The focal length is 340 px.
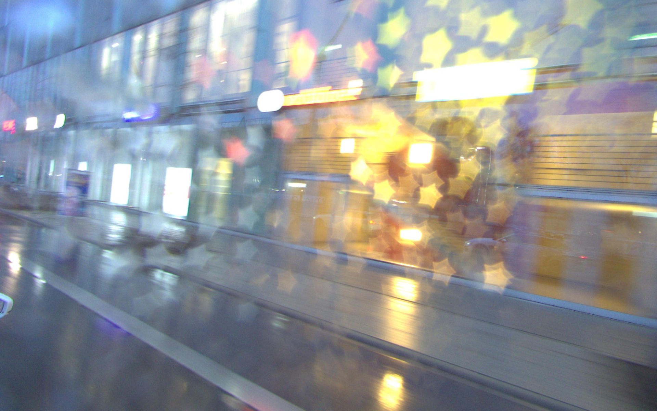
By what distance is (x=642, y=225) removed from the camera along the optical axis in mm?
6382

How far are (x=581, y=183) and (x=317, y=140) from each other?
684 cm

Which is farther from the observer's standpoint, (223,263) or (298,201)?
(298,201)

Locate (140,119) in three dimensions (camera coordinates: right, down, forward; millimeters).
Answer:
(-8958, -4351, 15942)

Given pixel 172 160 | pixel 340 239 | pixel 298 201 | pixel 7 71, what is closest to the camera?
pixel 172 160

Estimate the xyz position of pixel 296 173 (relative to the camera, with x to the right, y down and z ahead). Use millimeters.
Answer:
(-1097, -1290, 10925)

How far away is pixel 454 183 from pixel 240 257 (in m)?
5.72

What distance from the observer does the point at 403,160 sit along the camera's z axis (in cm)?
1198

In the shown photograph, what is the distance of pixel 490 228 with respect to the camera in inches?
305

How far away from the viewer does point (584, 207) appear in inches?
269

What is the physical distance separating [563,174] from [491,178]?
1.38 meters

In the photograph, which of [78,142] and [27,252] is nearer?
[27,252]

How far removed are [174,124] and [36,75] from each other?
1010 cm

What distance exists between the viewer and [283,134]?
1144cm

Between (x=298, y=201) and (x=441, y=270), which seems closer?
(x=441, y=270)

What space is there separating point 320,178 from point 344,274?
2.91 metres

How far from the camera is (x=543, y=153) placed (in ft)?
23.7

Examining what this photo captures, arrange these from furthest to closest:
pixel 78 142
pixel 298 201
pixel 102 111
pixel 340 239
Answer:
pixel 298 201 > pixel 102 111 > pixel 78 142 > pixel 340 239

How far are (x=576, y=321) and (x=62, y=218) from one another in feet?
49.0

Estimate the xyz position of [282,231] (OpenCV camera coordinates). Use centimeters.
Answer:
(-158, 54, 1123)

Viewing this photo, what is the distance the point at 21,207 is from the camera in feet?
47.4

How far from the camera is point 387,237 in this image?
40.0ft

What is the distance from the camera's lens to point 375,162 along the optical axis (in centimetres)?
1529
